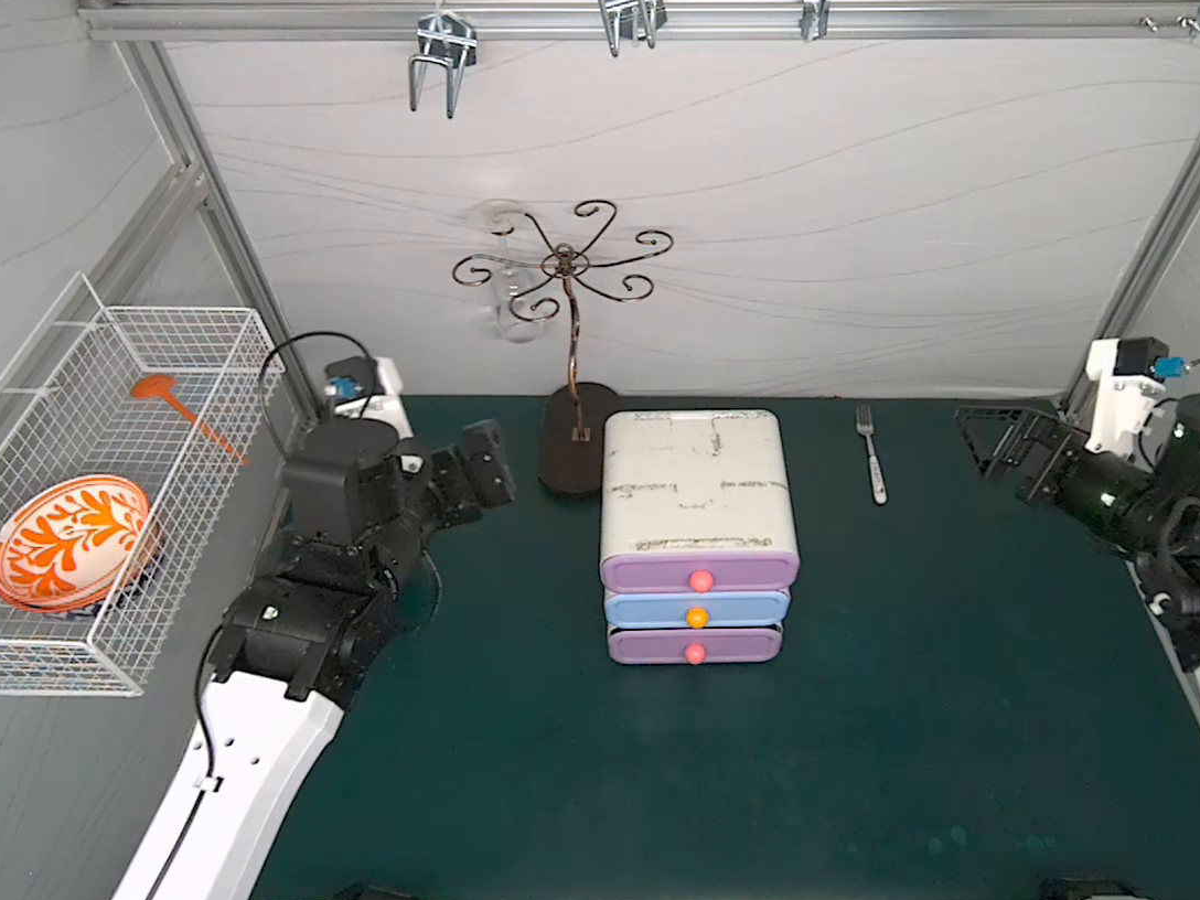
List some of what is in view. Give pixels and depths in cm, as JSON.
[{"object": "blue middle drawer", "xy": [622, 610], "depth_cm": 86.5}, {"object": "white wire basket", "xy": [55, 528], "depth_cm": 64.3}, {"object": "single metal hook", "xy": [816, 11], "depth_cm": 79.9}, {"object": "white drawer cabinet", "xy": [698, 480], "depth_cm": 84.8}, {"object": "orange patterned plate", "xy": [73, 544], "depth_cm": 64.9}, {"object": "metal mug tree stand", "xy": [579, 426], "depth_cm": 115.0}]
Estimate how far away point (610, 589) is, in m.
0.845
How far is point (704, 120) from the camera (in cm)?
92.8
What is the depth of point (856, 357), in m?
1.227
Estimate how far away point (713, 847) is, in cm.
83.3
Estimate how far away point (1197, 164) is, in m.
0.956
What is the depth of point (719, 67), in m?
0.886
